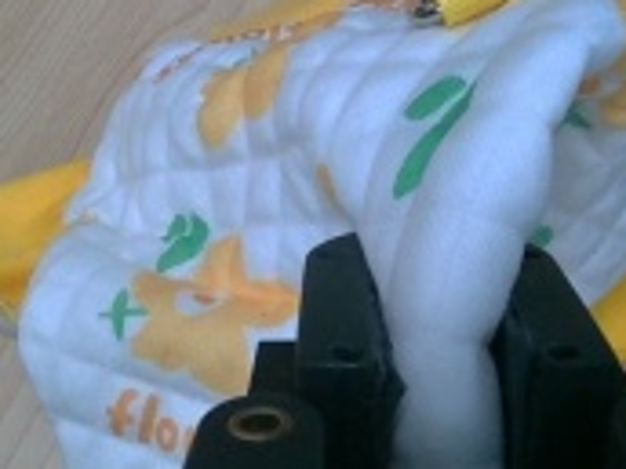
I want to know how far pixel 12,423 is from pixel 373,452. Measure in centimeters. Answer in JSON. Answer: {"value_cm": 18.9}
What is the Euclidean distance between pixel 383,438 and pixel 391,238 (centimeters)? Answer in JSON. Answer: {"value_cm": 2.2}
Report the depth value at pixel 449,121. Measure in centimeters. Answer in JSON. Answer: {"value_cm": 9.0}
Guess how far pixel 373,452 is from the lens. Measure in centimeters. Answer in JSON. Answer: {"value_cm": 7.9}
Tell me the distance from the viewpoint to pixel 12,423. Measure in centimeters. Answer in JSON. Answer: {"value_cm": 23.8}
